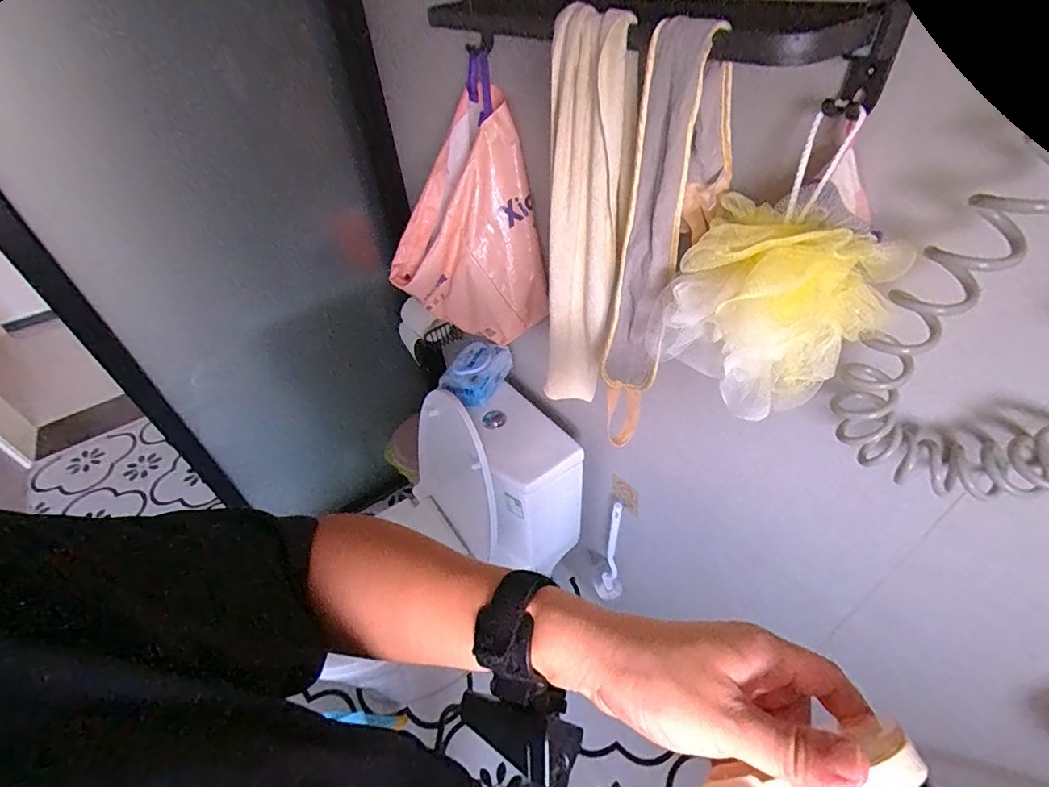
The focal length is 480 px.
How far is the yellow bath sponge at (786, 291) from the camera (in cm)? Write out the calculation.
Endpoints: (819, 209), (731, 412)
Physical span ≈ 20.3 cm
Span in the image = √((819 − 731)² + (412 − 209)²) = 221 px
Distance = focal length × physical span / span in the image = 480 × 20.3 / 221 = 44.1 cm
